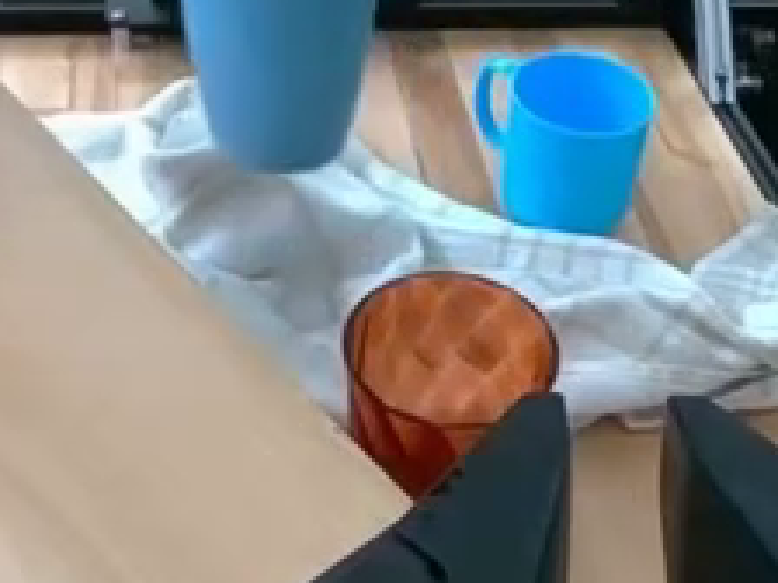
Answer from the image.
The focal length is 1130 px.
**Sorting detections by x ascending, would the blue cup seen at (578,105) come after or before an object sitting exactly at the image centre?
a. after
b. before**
a

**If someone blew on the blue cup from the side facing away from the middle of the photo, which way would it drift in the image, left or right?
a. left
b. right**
a

